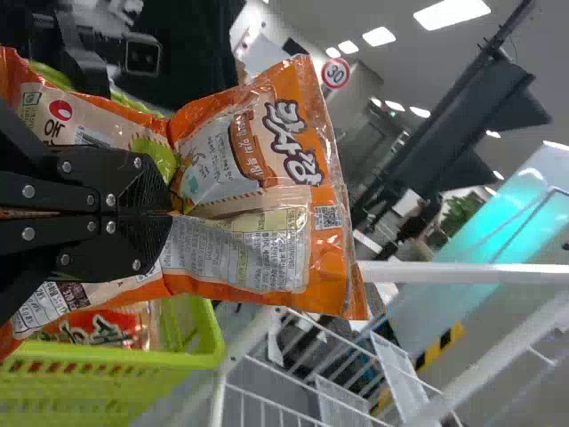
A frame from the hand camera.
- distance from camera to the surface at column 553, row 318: 0.35 metres
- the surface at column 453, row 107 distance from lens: 1.69 metres
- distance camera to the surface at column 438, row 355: 1.82 metres
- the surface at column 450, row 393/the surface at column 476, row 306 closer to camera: the surface at column 450, row 393
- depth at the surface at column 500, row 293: 1.73 metres
